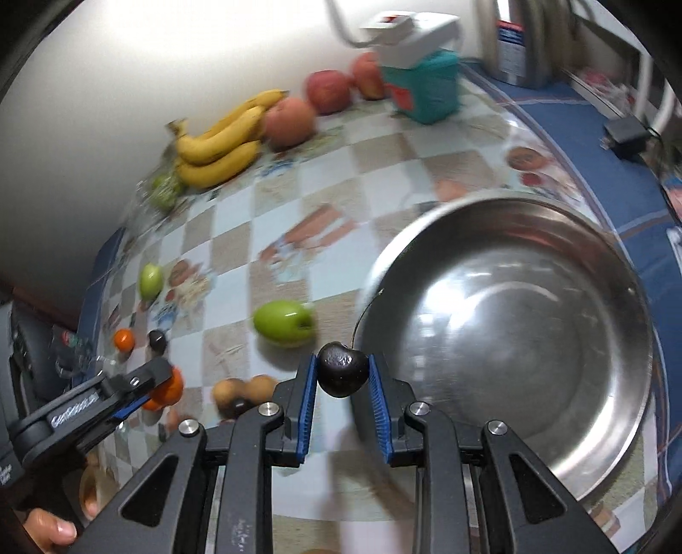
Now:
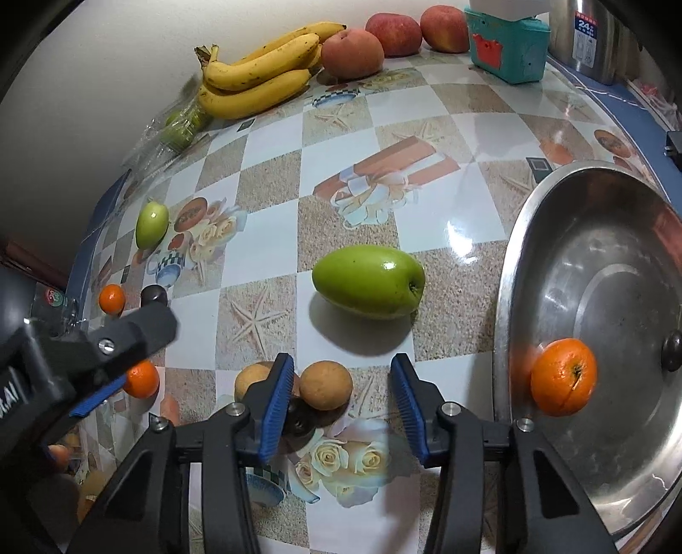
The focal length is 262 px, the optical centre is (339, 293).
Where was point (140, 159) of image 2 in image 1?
[133, 216]
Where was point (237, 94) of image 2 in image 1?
[205, 166]
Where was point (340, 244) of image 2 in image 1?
[273, 297]
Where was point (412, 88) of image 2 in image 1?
[335, 151]
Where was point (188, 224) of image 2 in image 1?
[178, 281]
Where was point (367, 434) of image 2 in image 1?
hidden
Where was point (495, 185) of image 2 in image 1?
[384, 236]
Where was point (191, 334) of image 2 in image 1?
[186, 364]
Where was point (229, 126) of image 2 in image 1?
[202, 193]
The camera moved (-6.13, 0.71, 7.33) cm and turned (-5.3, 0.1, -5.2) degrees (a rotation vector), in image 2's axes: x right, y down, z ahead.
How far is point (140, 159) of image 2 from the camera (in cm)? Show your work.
Match in image 1: (133, 216)
Lens distortion: too large to triangulate
Depth ≈ 31.3 cm
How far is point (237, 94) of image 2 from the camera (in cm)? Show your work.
Match in image 1: (205, 166)
Lens distortion: too large to triangulate
Depth ≈ 24.5 cm
